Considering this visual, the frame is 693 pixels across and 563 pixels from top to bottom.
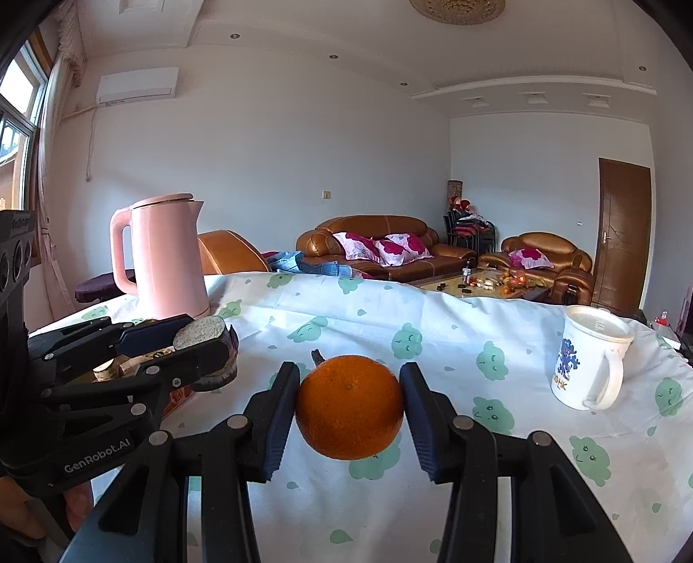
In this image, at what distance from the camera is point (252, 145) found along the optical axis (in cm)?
241.4

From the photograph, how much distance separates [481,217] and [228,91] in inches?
149.24

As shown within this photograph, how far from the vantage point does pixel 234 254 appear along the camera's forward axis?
1.385 metres

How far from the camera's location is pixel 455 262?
309.6 cm

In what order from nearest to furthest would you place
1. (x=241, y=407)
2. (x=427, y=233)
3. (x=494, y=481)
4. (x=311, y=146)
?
(x=494, y=481) < (x=241, y=407) < (x=311, y=146) < (x=427, y=233)

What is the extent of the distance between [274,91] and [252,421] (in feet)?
10.493

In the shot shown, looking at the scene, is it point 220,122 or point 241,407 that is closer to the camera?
point 241,407

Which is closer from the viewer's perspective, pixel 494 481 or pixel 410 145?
pixel 494 481

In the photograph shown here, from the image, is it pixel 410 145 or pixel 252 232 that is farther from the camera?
pixel 410 145

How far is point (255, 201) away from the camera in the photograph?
2.570 metres

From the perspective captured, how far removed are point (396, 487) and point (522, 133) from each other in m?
4.762

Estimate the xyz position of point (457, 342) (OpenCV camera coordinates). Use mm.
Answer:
(152, 82, 350)

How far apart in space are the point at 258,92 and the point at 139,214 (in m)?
2.747

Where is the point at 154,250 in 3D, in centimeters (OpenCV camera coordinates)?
(-31.4, -5.6, 37.2)

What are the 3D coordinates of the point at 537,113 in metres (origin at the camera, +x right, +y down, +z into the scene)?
(2.916, -2.657, 2.894)

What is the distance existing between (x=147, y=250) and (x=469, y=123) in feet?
16.614

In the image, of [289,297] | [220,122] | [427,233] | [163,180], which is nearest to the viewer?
[289,297]

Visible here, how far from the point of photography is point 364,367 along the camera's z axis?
0.357 feet

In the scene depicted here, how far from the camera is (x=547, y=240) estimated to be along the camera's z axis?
9.678ft

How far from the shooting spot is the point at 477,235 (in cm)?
362.7

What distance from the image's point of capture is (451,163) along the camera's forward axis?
4.342 metres

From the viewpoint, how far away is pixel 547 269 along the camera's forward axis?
2.692 meters

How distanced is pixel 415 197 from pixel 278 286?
3.829 metres
